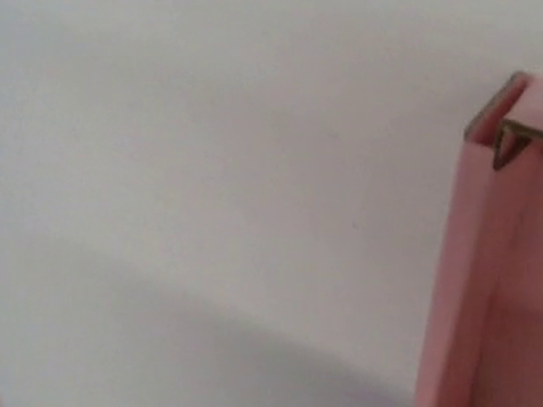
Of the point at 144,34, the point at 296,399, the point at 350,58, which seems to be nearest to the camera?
the point at 350,58

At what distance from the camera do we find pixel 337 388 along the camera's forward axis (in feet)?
0.54

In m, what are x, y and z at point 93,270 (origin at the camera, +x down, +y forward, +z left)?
(0.021, 0.201, 0.056)

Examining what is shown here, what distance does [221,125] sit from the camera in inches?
5.92

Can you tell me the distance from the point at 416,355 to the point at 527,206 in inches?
1.84

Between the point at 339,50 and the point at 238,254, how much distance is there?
0.06 meters

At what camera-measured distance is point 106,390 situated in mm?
226

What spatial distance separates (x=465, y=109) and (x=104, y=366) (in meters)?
0.16

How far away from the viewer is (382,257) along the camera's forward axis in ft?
0.46

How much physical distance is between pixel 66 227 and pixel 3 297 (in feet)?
0.20

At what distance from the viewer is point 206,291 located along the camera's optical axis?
6.91 inches

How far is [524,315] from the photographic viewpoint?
127 millimetres

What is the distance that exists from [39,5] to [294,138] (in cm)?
8.3

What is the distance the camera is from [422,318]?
5.56 inches

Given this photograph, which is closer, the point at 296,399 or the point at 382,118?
the point at 382,118

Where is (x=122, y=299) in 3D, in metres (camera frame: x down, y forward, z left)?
(0.030, 0.199, 0.047)

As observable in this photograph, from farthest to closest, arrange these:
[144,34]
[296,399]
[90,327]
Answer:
[90,327] → [296,399] → [144,34]

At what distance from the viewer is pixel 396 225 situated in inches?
5.31

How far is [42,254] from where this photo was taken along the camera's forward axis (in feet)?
0.70

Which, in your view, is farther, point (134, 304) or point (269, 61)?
point (134, 304)

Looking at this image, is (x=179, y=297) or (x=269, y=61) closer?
(x=269, y=61)

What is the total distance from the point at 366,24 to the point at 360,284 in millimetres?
59

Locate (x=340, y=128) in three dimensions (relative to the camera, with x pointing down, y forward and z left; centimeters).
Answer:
(-1.6, 13.3, -1.5)
